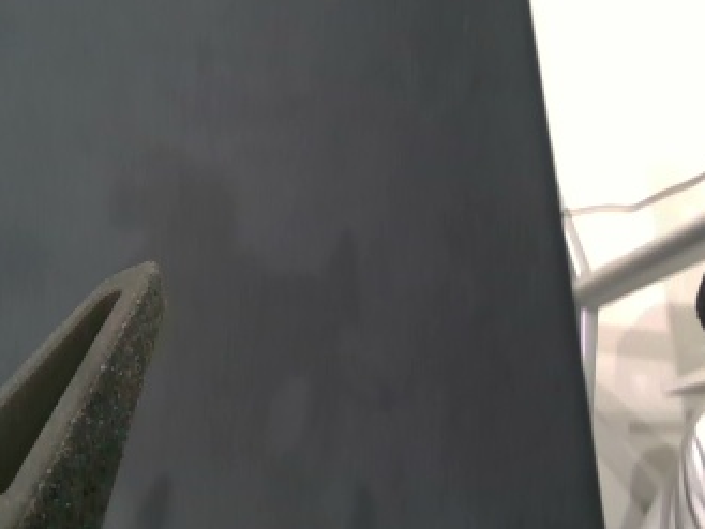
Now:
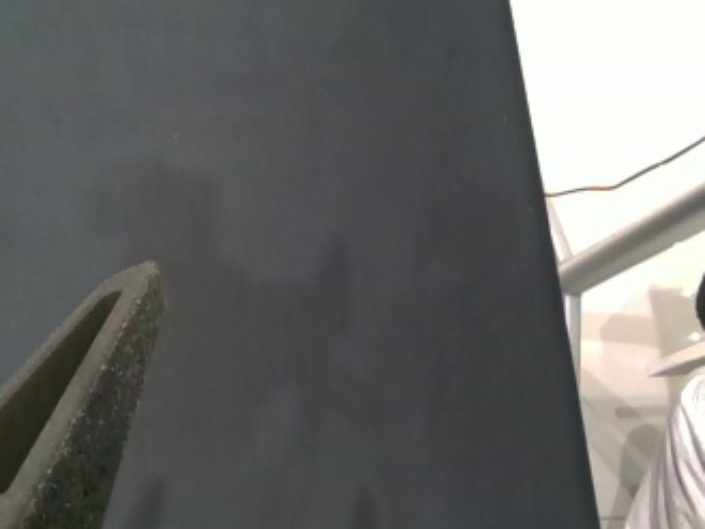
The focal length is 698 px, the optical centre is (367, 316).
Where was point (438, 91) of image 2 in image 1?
[462, 119]
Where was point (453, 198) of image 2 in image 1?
[474, 227]
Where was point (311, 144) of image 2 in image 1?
[336, 171]
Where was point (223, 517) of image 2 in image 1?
out of view
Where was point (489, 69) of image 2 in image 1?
[513, 98]
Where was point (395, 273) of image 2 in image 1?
[415, 301]
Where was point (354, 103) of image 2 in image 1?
[379, 131]
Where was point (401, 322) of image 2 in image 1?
[420, 350]
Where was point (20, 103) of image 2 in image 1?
[54, 128]
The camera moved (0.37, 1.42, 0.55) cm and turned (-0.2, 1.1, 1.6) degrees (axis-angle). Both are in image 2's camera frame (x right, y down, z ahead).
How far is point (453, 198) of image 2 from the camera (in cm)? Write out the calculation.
Match in image 1: (474, 227)
Lens distortion: small
Corrected for the turn = (474, 227) rotated by (0.2, -1.1, -1.6) degrees = (458, 222)
Parallax in y = 222 − 198 = 24 px
Pixels from centre = 222 − 316 = -94 px
Depth = (focal length × move down − pixels from centre × move ahead) ÷ parallax = (698 × 1.42 − (-94) × 0.55) ÷ 24 = (991.16 − (-51.7)) ÷ 24 = 1042.86 ÷ 24 = 43.5 cm
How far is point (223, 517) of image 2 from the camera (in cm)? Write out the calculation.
Match in image 1: out of view, so can't triangulate
Depth by eye ≈ 33.6 cm
